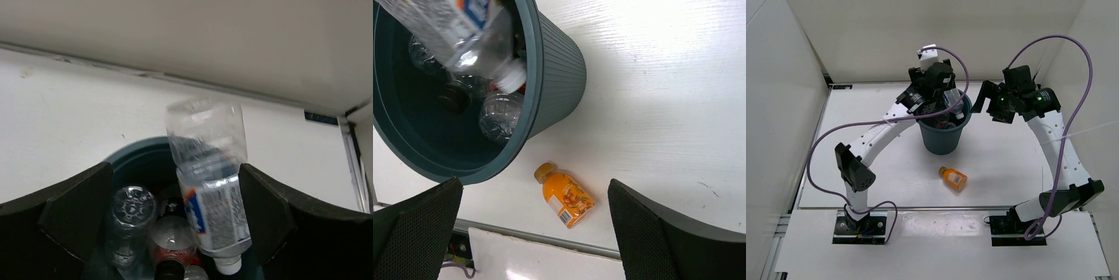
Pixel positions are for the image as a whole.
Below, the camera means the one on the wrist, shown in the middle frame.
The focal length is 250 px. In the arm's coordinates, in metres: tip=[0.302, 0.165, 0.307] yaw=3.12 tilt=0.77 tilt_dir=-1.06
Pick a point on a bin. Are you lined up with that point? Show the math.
Bin: pixel (554, 70)
Where the gripper would land, going straight down: (619, 127)
Gap right in the image ≈ -0.039 m
Gap up in the image ≈ 0.075 m
Image right, in the arm's axes = (cos(yaw), sin(yaw)) = (cos(3.12), sin(3.12)) = (-1.000, 0.022)
Image up, in the arm's axes = (-sin(yaw), cos(yaw)) = (-0.022, -1.000)
Move = gap right × image right + gap up × image up = -0.039 × (-1.000, 0.022) + 0.075 × (-0.022, -1.000) = (0.037, -0.076) m
New position = tip + move = (0.302, 0.165) + (0.037, -0.076) = (0.339, 0.089) m
Distance to move = √(0.037² + (-0.076)²) = 0.085 m
Lined up (within 0.02 m)? 0.085 ≥ 0.02, so no
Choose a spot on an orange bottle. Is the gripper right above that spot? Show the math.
Orange bottle: pixel (566, 199)
Where the gripper would land, going straight down: (619, 127)
Gap right in the image ≈ -0.065 m
Gap up in the image ≈ -0.115 m
Image right, in the arm's axes = (cos(yaw), sin(yaw)) = (cos(3.12), sin(3.12)) = (-1.000, 0.022)
Image up, in the arm's axes = (-sin(yaw), cos(yaw)) = (-0.022, -1.000)
Move = gap right × image right + gap up × image up = -0.065 × (-1.000, 0.022) + (-0.115) × (-0.022, -1.000) = (0.068, 0.114) m
New position = tip + move = (0.302, 0.165) + (0.068, 0.114) = (0.370, 0.279) m
Distance to move = √(0.068² + 0.114²) = 0.133 m
Lined up (within 0.02 m)? 0.133 ≥ 0.02, so no
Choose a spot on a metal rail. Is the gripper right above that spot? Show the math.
Metal rail: pixel (532, 238)
Where the gripper would land, going straight down: (619, 127)
Gap right in the image ≈ -0.166 m
Gap up in the image ≈ -0.258 m
Image right, in the arm's axes = (cos(yaw), sin(yaw)) = (cos(3.12), sin(3.12)) = (-1.000, 0.022)
Image up, in the arm's axes = (-sin(yaw), cos(yaw)) = (-0.022, -1.000)
Move = gap right × image right + gap up × image up = -0.166 × (-1.000, 0.022) + (-0.258) × (-0.022, -1.000) = (0.172, 0.254) m
New position = tip + move = (0.302, 0.165) + (0.172, 0.254) = (0.474, 0.419) m
Distance to move = √(0.172² + 0.254²) = 0.307 m
Lined up (within 0.02 m)? 0.307 ≥ 0.02, so no
